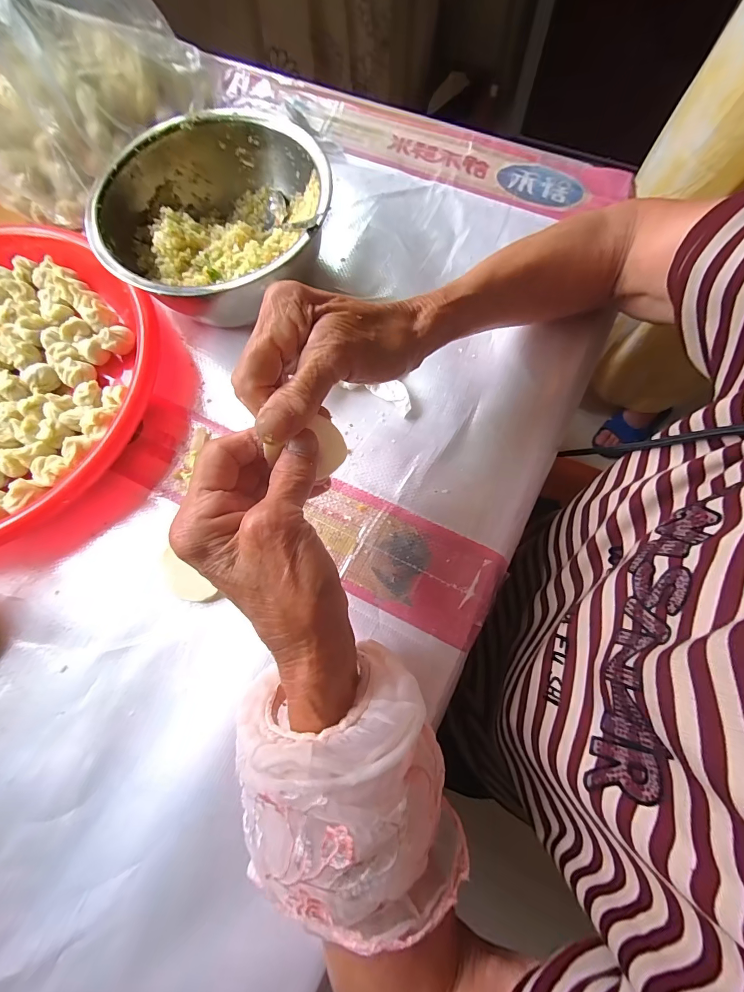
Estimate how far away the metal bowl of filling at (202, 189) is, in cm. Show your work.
Edges: (84, 214), (327, 214)
True span ≈ 21.3 cm
Span in pixels = 327 - 84 = 243 px
Focal length ≈ 380 px
Distance = focal length · true span / span in pixels = 380 · 21.3 / 243 = 33.3 cm
